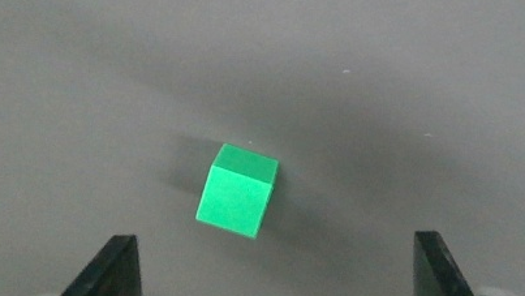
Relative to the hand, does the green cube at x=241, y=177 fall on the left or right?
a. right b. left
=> b. left
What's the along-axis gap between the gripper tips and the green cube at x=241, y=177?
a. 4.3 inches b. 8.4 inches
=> a. 4.3 inches
